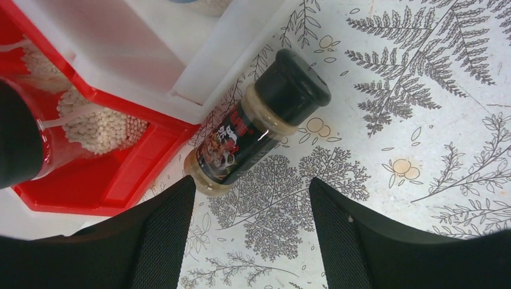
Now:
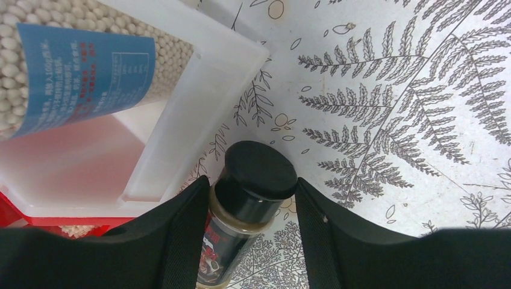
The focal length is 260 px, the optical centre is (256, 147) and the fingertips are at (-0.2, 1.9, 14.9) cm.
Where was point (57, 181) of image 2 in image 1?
[117, 62]
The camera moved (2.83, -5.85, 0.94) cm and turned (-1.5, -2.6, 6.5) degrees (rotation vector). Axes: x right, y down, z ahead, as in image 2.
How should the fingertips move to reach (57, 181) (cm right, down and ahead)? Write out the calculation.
In image 1: (117, 62)
Lens distortion: small
Corrected for the turn = (117, 62) rotated by (1.5, 2.6, -6.5) degrees = (122, 72)
Parallax in y = 72 − 181 = -109 px
Pixels from centre = 72 − 147 = -75 px
Depth = (focal length × move down − pixels from centre × move ahead) / parallax = (260 × (-5.85) − (-75) × 0.94) / (-109) = (-1521 − (-70.5)) / (-109) = -1450.5 / (-109) = 13.3 cm
Right of the camera ≈ -10.4 cm
Down from the camera ≈ 1.8 cm
Offset = (right, down, depth) − fingertips = (-10.4, 1.8, 13.3) − (-0.2, 1.9, 14.9) = (-10.2, -0.1, -1.6) cm
Between the fingers? no
